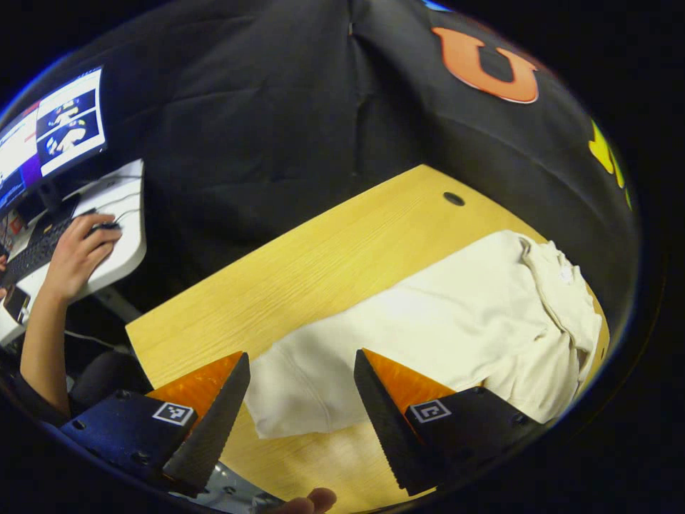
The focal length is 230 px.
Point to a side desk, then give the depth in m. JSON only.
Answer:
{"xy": [125, 207], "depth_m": 0.289}

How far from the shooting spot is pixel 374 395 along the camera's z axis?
93 millimetres

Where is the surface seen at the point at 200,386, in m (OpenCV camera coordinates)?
(-0.066, 0.073, 0.078)

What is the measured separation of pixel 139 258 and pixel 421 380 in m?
0.36

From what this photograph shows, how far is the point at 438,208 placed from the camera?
41.8 centimetres

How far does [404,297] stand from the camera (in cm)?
24.7

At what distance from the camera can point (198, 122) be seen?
1.468ft

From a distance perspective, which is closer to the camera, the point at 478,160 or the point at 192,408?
the point at 192,408

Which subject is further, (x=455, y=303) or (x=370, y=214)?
(x=370, y=214)

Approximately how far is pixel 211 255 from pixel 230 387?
35.83 inches

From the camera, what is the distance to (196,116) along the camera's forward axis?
0.43m

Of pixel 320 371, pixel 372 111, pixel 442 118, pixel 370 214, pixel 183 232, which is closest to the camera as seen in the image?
pixel 320 371

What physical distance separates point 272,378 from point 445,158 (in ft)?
2.25

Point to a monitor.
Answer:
[39, 139]

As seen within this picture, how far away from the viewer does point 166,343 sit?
161 millimetres

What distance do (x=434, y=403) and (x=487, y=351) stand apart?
0.20 meters

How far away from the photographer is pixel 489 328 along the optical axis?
22.6 centimetres

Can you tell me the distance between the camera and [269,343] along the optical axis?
19.1 cm

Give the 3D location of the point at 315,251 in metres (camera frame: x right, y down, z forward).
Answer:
(-0.033, -0.008, 0.282)
